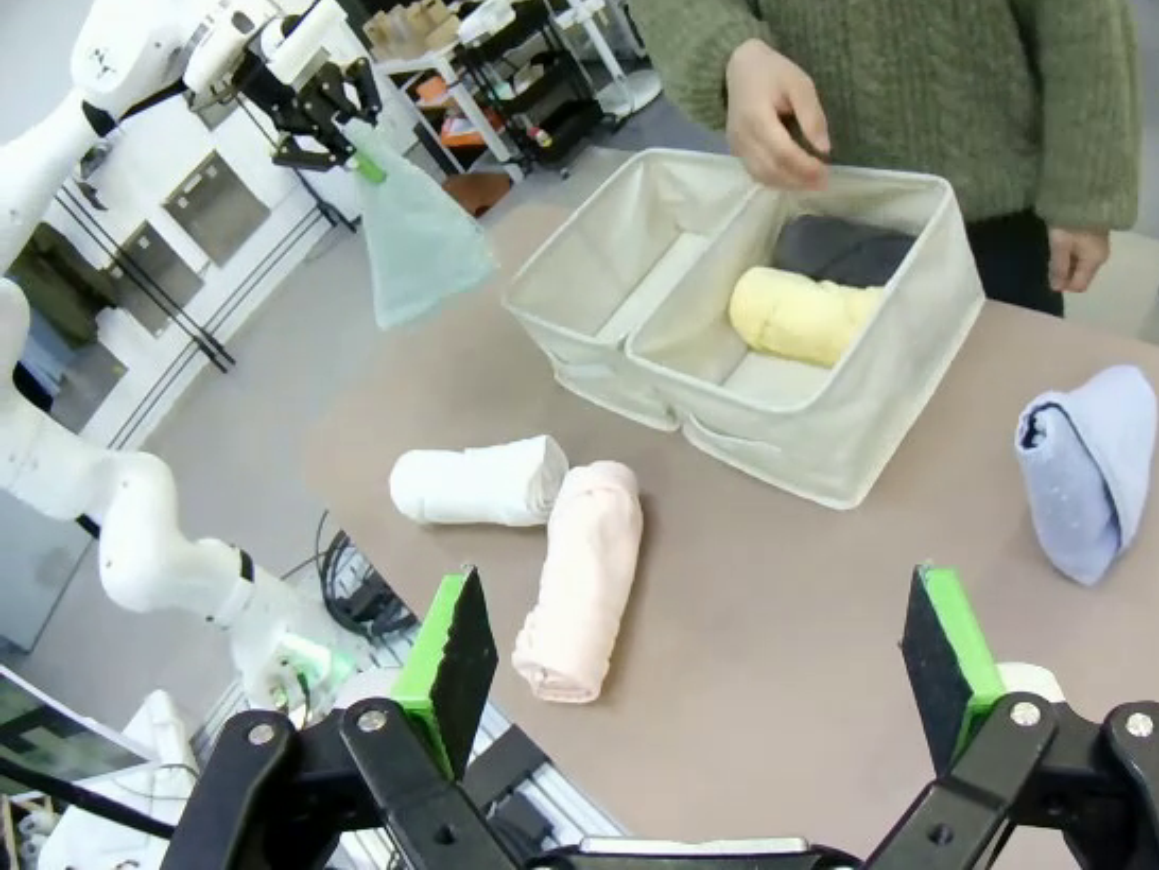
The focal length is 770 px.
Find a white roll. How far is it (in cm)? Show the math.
Pixel: (506, 482)
Opposite edges: (475, 447), (484, 521)
Span in the image = √((484 - 475)² + (521 - 447)²) = 75 px
Real span ≈ 8.1 cm
Distance = focal length × real span / span in the image = 770 × 8.1 / 75 = 83.2 cm
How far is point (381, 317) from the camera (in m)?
0.758
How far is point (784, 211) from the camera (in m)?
0.804
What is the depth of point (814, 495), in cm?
67.2
